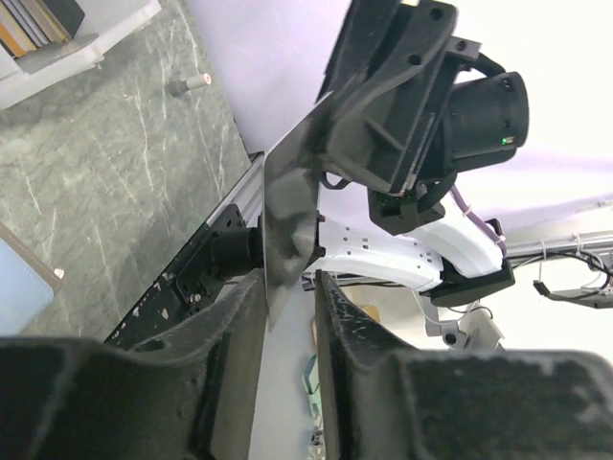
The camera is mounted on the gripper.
Which is farther from the spot the photo was taken from, pixel <213, 169> or pixel <272, 93>?
In this photo, of pixel <213, 169> and pixel <272, 93>, the more distant one is pixel <272, 93>.
What's the depth to pixel <395, 43>, in mm?
The depth of pixel <395, 43> is 188 mm.
Tell me the distance from the viewpoint to pixel <340, 265>. Answer in mm.
Measured from the camera, pixel <340, 265> is 468 mm away.
Which one is less deep in the scene, pixel <57, 67> or pixel <79, 329>?
Looking at pixel <57, 67> and pixel <79, 329>, the camera sits closer to pixel <57, 67>.
